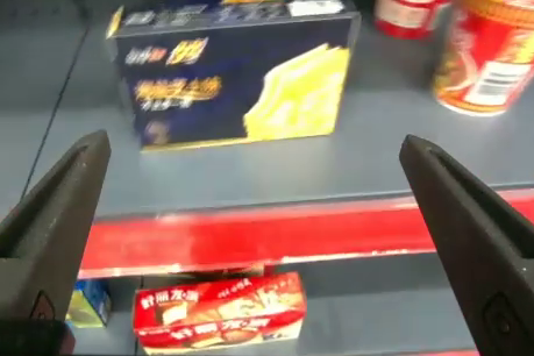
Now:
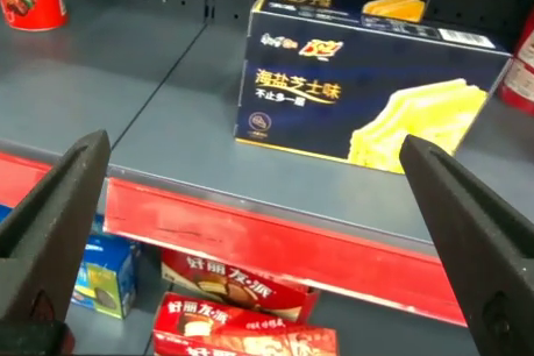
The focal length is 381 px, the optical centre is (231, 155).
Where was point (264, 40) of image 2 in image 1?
[130, 59]
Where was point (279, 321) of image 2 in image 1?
[246, 281]
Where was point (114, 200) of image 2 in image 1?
hidden
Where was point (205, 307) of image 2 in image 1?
[176, 292]
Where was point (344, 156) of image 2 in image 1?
[243, 137]
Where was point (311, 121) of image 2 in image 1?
[202, 116]
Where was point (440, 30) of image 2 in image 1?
[289, 6]
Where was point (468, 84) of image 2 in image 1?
[330, 47]
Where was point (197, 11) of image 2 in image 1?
[70, 16]
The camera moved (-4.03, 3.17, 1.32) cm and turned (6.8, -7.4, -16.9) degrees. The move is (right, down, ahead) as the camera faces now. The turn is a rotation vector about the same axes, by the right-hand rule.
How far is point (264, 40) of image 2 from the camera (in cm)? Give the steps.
In image 1: (130, 59)
Lens distortion: small
With the camera's turn undone = (130, 59) rotated by (-6.8, 7.4, 16.9) degrees = (206, 90)
Disparity in x = 206 - 264 = -58 px
Pixels from centre = 206 - 231 = -25 px
Depth = (focal length * move right - pixels from centre * move ahead) / disparity = (381 * (-4.03) - (-25) * 1.32) / (-58) = (-1535.43 - (-33)) / (-58) = -1502.43 / (-58) = 25.9 cm
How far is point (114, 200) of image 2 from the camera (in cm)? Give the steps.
In image 1: hidden, so can't triangulate
Depth by eye: about 27.0 cm
